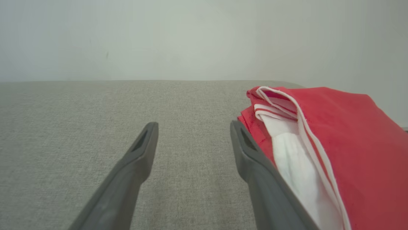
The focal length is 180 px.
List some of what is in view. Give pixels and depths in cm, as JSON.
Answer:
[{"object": "garment", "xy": [352, 153], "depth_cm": 14.0}]

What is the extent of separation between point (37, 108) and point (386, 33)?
33.04 inches

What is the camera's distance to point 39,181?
0.154 meters

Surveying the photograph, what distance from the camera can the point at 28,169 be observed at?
0.163m

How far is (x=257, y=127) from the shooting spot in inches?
7.09

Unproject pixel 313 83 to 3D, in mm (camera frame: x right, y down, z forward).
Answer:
(350, -101, 583)

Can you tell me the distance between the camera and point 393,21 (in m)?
0.495

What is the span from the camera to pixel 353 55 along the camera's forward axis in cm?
54.5

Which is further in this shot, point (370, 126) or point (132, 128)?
point (132, 128)

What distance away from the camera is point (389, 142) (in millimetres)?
153

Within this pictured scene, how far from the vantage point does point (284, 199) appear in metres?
0.063

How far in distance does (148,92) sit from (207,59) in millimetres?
258

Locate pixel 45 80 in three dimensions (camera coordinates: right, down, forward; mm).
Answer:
(-439, -97, 487)

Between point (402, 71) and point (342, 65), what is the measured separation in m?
0.244

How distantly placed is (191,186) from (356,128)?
0.510ft

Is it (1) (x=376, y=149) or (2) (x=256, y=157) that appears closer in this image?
(2) (x=256, y=157)

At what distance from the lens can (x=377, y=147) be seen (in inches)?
5.78

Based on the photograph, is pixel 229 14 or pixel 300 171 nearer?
pixel 300 171
